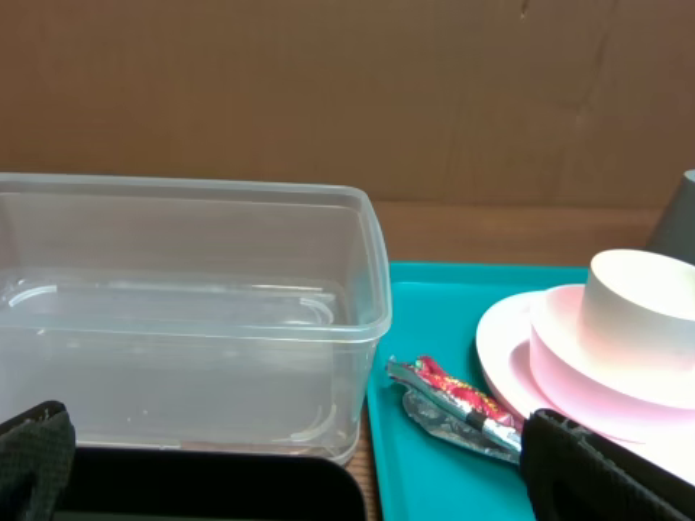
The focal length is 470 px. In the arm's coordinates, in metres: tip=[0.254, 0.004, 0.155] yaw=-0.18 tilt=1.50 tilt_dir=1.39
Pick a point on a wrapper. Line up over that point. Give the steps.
Wrapper: at (458, 403)
Where the gripper would land: below the image
Error right in the image ≈ 0.099 m
Error up in the image ≈ 0.133 m
Image right, in the arm's axes = (cos(yaw), sin(yaw)) = (cos(-0.18), sin(-0.18)) = (0.984, -0.179)
Image up, in the arm's axes = (-sin(yaw), cos(yaw)) = (0.179, 0.984)
Move = error right × image right + error up × image up = 0.099 × (0.984, -0.179) + 0.133 × (0.179, 0.984) = (0.121, 0.113) m
Goal = tip + move = (0.254, 0.004) + (0.121, 0.113) = (0.375, 0.117) m
Length of the move = √(0.121² + 0.113²) = 0.166 m
Lined up before moving (within 0.02 m)? 0.166 ≥ 0.02, so no
